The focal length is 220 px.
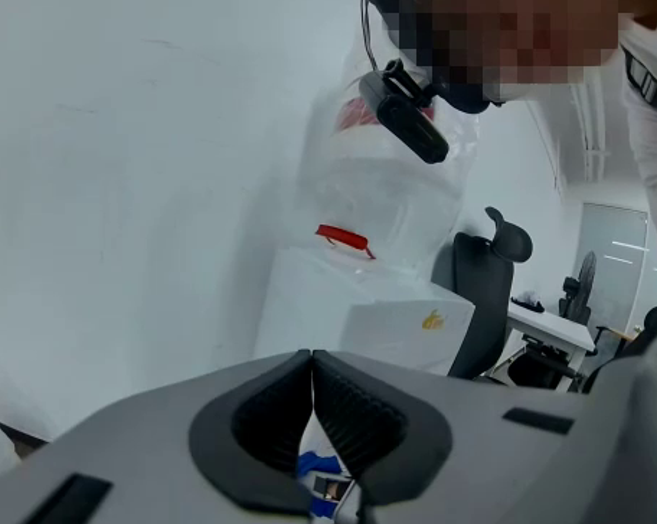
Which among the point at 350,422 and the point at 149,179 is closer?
the point at 350,422

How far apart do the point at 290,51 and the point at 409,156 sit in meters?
0.364

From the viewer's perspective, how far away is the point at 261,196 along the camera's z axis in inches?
15.58

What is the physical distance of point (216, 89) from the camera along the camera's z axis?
0.982ft

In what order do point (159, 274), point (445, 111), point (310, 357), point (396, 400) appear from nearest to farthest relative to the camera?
1. point (396, 400)
2. point (310, 357)
3. point (445, 111)
4. point (159, 274)

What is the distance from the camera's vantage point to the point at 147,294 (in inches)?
13.17

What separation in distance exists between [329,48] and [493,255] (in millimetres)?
924

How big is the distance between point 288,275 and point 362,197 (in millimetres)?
179

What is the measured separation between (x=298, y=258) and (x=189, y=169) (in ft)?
0.838

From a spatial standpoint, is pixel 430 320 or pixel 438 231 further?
pixel 438 231

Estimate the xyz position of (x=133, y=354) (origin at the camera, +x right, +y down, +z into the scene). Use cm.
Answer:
(-40.4, 20.6, 34.0)

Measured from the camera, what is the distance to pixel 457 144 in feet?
0.909

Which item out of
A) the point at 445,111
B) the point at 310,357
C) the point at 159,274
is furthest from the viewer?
the point at 159,274

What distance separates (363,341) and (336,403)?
0.461 ft

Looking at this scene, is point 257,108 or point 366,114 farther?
point 257,108

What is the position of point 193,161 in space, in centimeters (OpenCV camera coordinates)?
(-23.8, -17.7, 32.0)

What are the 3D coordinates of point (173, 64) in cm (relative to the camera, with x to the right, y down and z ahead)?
(-27.6, -36.1, 24.5)

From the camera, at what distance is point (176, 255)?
34.7 cm

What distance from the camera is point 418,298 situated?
0.260 m

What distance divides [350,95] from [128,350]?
64.7 cm

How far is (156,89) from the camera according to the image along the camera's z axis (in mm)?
248

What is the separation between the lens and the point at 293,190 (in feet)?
1.387

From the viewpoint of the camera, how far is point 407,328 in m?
0.253
